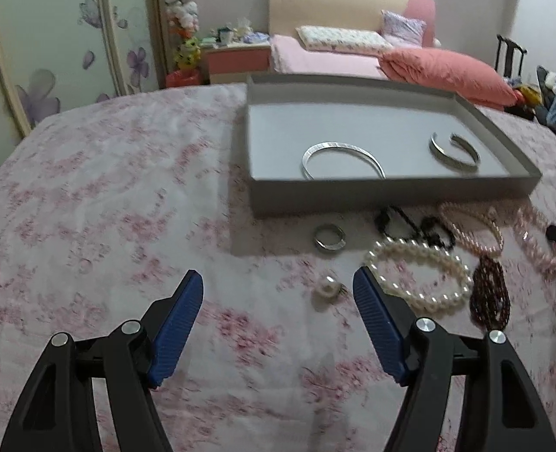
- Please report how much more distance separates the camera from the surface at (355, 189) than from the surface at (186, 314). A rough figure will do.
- 81 mm
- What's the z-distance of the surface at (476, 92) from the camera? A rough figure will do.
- 935 mm
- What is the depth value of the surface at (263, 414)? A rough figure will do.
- 109 mm
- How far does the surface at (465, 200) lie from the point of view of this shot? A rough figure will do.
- 200 mm
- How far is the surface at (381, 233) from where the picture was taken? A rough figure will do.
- 183 mm
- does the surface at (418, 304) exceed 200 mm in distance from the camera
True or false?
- false
